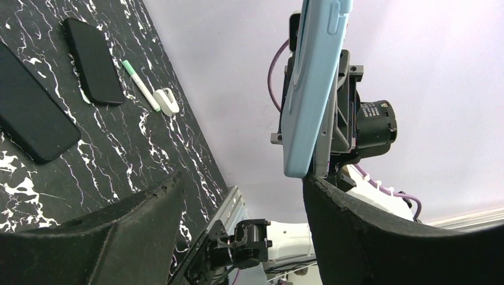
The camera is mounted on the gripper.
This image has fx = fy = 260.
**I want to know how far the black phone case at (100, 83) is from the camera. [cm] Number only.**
44.0

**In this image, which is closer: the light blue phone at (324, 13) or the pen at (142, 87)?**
light blue phone

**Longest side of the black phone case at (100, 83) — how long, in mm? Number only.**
154

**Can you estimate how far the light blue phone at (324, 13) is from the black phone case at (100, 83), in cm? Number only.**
44.8

